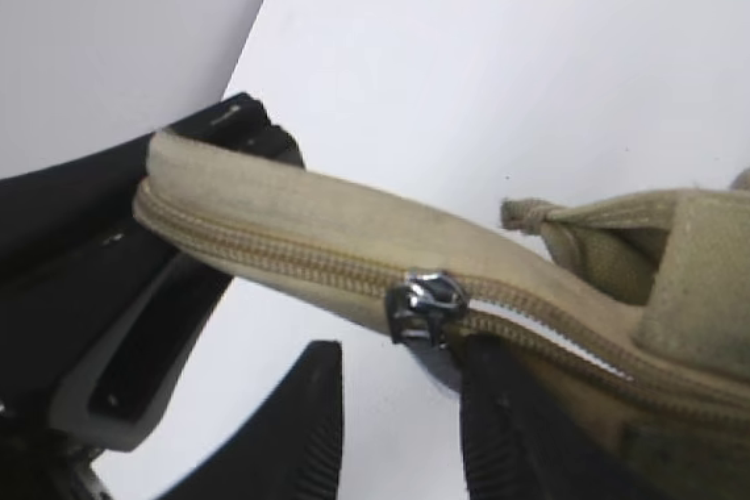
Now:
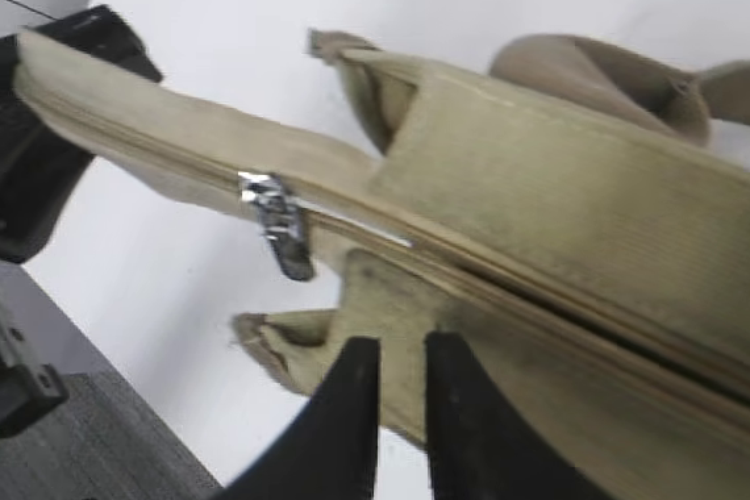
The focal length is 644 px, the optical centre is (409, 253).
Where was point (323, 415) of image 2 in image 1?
on the gripper
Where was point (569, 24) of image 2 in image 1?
[670, 182]
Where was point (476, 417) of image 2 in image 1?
on the gripper
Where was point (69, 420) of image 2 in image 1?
out of view
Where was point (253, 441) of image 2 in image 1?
out of view
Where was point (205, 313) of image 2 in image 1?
out of view
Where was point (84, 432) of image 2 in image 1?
out of view
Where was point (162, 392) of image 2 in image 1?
out of view
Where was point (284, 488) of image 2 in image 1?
on the gripper
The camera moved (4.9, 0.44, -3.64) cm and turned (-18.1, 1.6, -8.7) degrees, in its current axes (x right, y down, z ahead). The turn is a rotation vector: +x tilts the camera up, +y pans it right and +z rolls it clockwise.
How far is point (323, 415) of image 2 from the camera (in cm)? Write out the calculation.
Match in image 1: it moves with the camera, so can't triangulate
Depth by eye ≈ 8.9 cm
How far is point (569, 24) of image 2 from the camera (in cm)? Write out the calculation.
Match in image 1: (670, 182)
Lens distortion: small
With the camera's turn undone = (670, 182) rotated by (18.1, -1.6, 8.7) degrees = (693, 8)
Disparity in x = 693 - 569 = 124 px
Pixels from centre = 693 - 409 = 284 px
Depth = (focal length × move right - pixels from centre × move ahead) / disparity = (644 × 4.9 - 284 × (-3.64)) / 124 = (3155.6 - (-1033.76)) / 124 = 4189.36 / 124 = 33.8 cm
